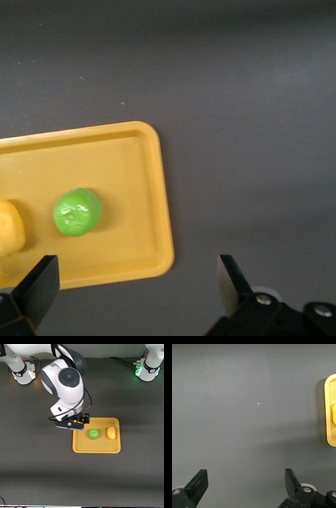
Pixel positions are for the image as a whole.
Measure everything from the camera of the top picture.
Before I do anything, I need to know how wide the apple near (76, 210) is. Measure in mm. 78 mm
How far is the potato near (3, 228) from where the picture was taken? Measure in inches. 16.0 in
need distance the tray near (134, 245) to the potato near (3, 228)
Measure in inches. 8.3 in
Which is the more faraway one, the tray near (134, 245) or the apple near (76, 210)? The tray
